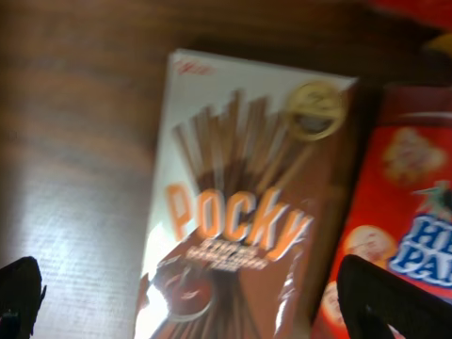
**Question:** If the gripper were to line up with the Hello Panda box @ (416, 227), would it shift left or right?
**Answer:** Right.

**Question:** Where along the depth axis is the Hello Panda box, counting from the camera? Measure in millimeters.
**Answer:** 124 millimeters.

